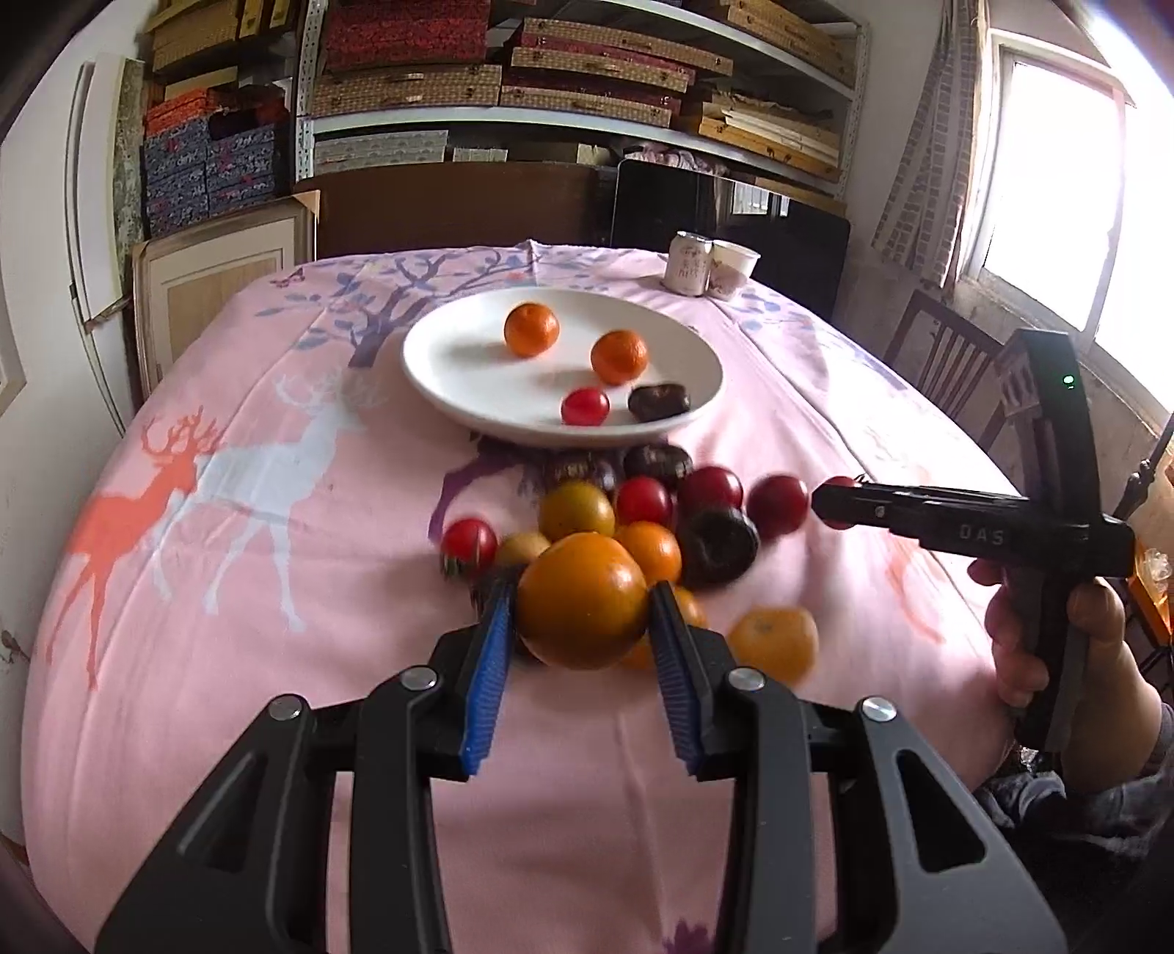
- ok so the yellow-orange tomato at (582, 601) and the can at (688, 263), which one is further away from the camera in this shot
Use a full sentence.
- Looking at the yellow-orange tomato at (582, 601) and the can at (688, 263), the one further back is the can.
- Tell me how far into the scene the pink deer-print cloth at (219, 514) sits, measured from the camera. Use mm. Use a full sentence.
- The distance between the lens and the pink deer-print cloth at (219, 514) is 207 millimetres.
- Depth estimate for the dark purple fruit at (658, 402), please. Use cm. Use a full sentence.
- The range from the camera to the dark purple fruit at (658, 402) is 30.3 centimetres.
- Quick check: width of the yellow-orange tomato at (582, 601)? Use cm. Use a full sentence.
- A grasp on the yellow-orange tomato at (582, 601) requires a jaw opening of about 3.3 centimetres.
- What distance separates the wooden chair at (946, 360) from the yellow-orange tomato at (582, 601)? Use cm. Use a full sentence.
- The wooden chair at (946, 360) and the yellow-orange tomato at (582, 601) are 112.0 centimetres apart.
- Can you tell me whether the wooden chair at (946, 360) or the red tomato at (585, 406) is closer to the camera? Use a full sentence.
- When the wooden chair at (946, 360) and the red tomato at (585, 406) are compared by distance to the camera, the closer is the red tomato.
